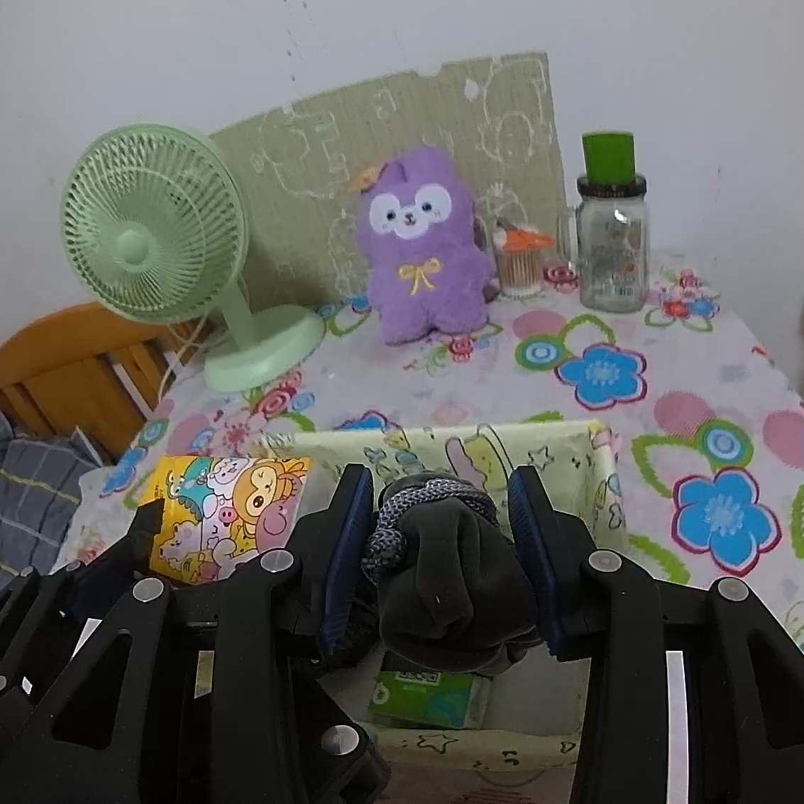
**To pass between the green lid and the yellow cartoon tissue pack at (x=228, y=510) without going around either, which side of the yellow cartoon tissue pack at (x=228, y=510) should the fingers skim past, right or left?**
right

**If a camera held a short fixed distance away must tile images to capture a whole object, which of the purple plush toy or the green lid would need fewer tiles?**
the green lid

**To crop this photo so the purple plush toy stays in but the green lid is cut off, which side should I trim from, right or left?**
right

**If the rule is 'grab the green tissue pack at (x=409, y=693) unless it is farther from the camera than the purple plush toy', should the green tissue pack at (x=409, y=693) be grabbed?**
yes

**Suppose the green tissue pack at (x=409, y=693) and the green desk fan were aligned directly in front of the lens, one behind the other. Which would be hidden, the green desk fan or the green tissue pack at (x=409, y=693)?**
the green desk fan

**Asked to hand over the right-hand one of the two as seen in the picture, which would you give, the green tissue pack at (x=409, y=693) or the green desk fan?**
the green tissue pack

